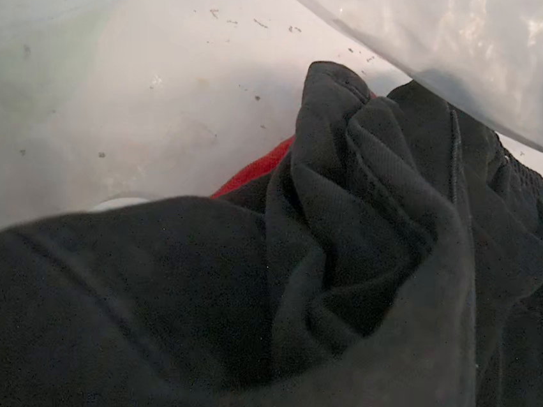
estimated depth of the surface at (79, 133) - 23.4 centimetres
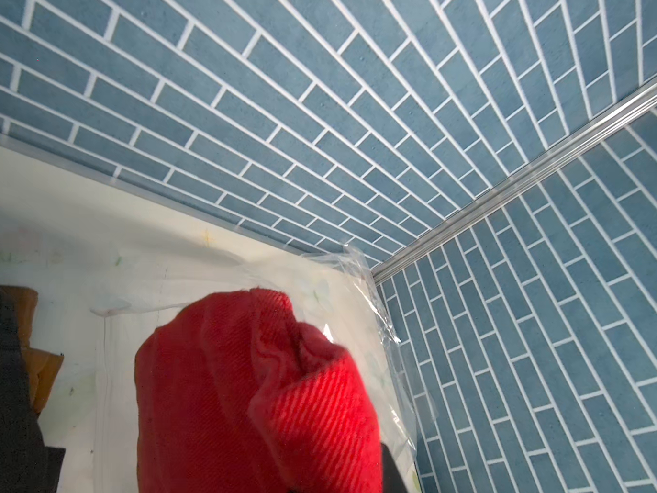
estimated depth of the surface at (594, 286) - 56.7 centimetres
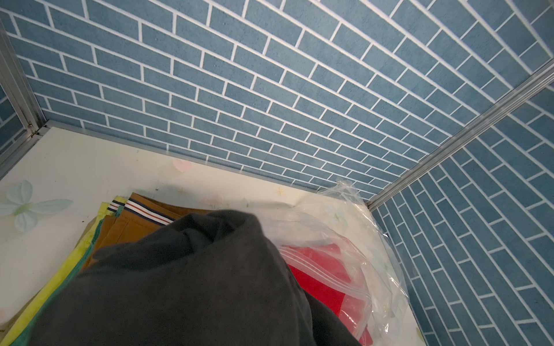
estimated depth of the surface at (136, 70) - 44.5 centimetres
